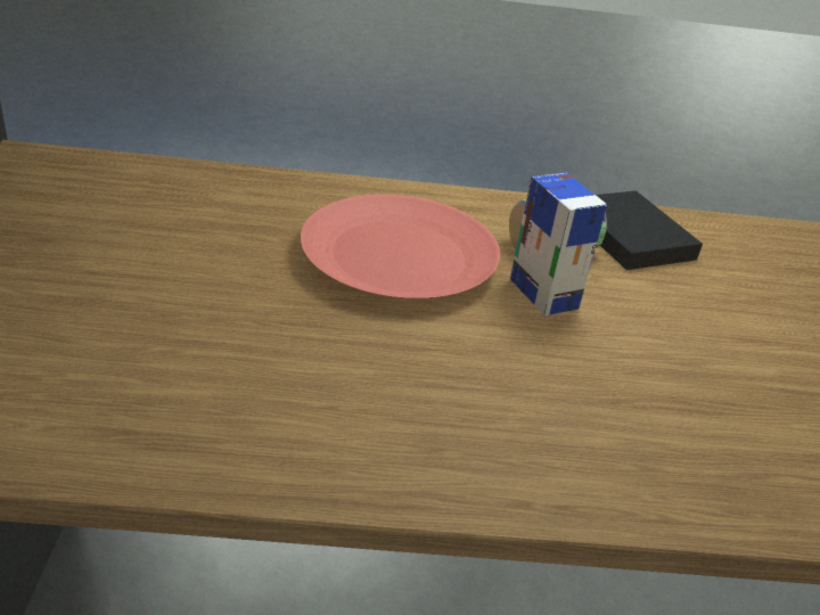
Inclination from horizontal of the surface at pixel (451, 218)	26°
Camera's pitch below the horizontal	35°
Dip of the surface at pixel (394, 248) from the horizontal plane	0°
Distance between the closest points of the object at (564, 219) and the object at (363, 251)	17 millimetres
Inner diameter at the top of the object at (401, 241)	249 millimetres
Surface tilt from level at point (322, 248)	24°
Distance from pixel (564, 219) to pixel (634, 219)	282 millimetres
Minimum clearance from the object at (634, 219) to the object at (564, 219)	116 millimetres
